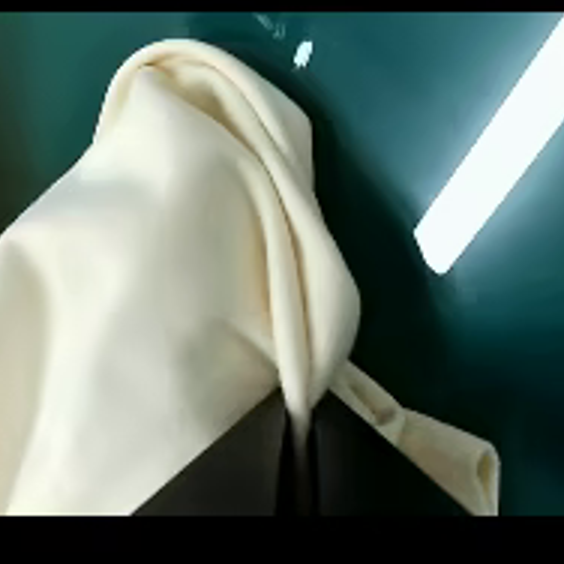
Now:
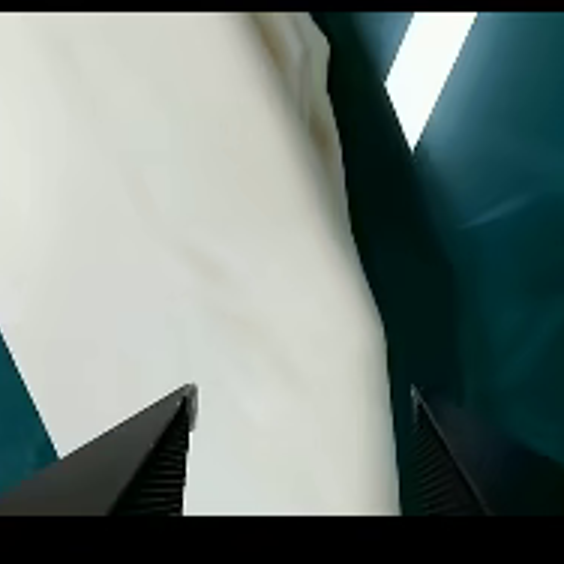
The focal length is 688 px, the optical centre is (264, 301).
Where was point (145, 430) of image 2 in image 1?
on the gripper
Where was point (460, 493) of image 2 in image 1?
on the gripper
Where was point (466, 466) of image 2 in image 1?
on the gripper
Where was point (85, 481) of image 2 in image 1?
on the gripper
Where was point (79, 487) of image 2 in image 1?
on the gripper
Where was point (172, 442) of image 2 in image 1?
on the gripper
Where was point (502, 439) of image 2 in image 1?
on the gripper
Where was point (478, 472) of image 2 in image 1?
on the gripper
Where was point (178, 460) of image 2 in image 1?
on the gripper
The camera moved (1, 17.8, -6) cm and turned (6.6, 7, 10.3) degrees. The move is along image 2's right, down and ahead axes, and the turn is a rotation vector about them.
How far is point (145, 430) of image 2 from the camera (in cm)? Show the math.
In image 1: it moves with the camera, so can't triangulate
Depth by eye ≈ 13.6 cm
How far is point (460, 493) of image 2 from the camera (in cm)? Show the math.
In image 1: it moves with the camera, so can't triangulate
Depth by eye ≈ 13.9 cm
